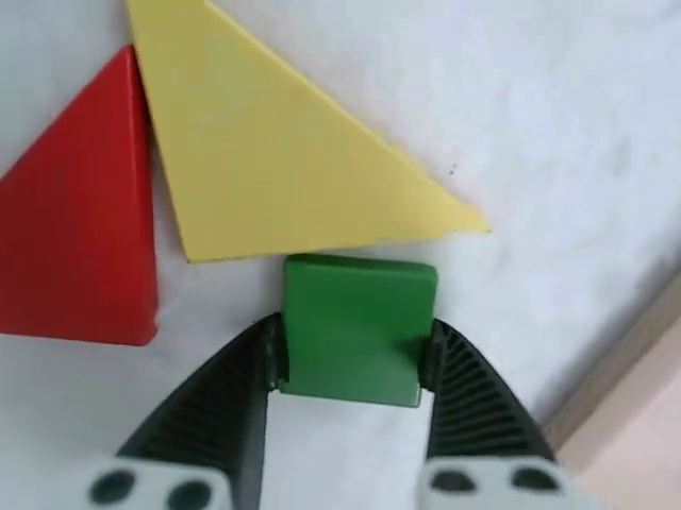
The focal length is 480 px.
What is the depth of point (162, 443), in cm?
8.1
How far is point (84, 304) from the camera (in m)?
0.12
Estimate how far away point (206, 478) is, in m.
0.07
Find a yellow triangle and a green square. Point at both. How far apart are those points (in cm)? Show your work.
Yellow triangle: at (267, 159), depth ≈ 10.5 cm
Green square: at (356, 320), depth ≈ 11.8 cm
Gap in the image plane ≈ 4.2 cm
Depth gap = 11.8 − 10.5 = 1.3 cm
Straight-line distance = √(gap in the image plane² + depth gap²) = √(4.2² + 1.3²) = 4.4 cm
